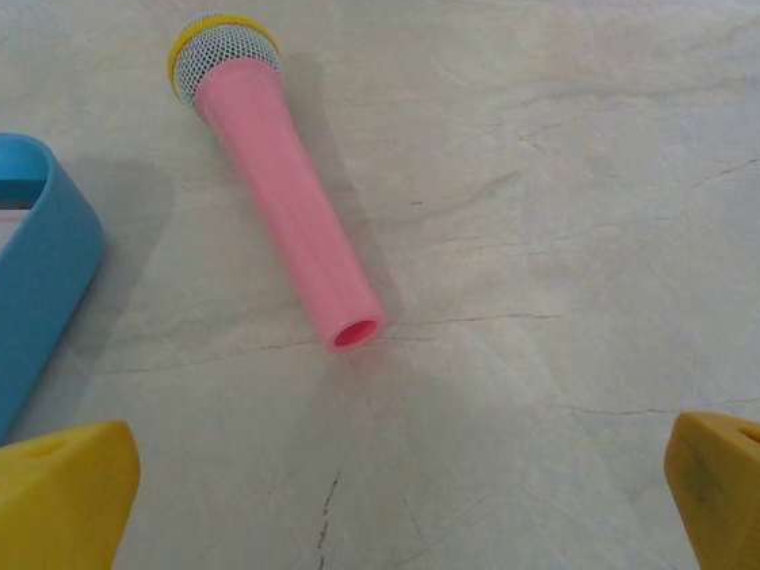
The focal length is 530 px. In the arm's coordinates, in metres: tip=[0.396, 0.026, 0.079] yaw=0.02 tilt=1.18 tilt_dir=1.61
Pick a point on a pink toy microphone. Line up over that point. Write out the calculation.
Pink toy microphone: pixel (225, 65)
Where the gripper would land: (413, 540)
Gap right in the image ≈ -0.073 m
Gap up in the image ≈ 0.170 m
Image right, in the arm's axes = (cos(yaw), sin(yaw)) = (cos(0.02), sin(0.02)) = (1.000, 0.020)
Image up, in the arm's axes = (-sin(yaw), cos(yaw)) = (-0.020, 1.000)
Move = gap right × image right + gap up × image up = -0.073 × (1.000, 0.020) + 0.170 × (-0.020, 1.000) = (-0.076, 0.169) m
New position = tip + move = (0.396, 0.026) + (-0.076, 0.169) = (0.320, 0.195) m
Length of the move = √((-0.076)² + 0.169²) = 0.185 m
Already lined up (within 0.02 m)? 0.185 ≥ 0.02, so no
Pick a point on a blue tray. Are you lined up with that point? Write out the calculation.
Blue tray: pixel (20, 306)
Where the gripper would land: (413, 540)
Gap right in the image ≈ -0.125 m
Gap up in the image ≈ 0.064 m
Image right, in the arm's axes = (cos(yaw), sin(yaw)) = (cos(0.02), sin(0.02)) = (1.000, 0.020)
Image up, in the arm's axes = (-sin(yaw), cos(yaw)) = (-0.020, 1.000)
Move = gap right × image right + gap up × image up = -0.125 × (1.000, 0.020) + 0.064 × (-0.020, 1.000) = (-0.126, 0.061) m
New position = tip + move = (0.396, 0.026) + (-0.126, 0.061) = (0.270, 0.087) m
Length of the move = √((-0.126)² + 0.061²) = 0.140 m
Lined up (within 0.02 m)? 0.140 ≥ 0.02, so no
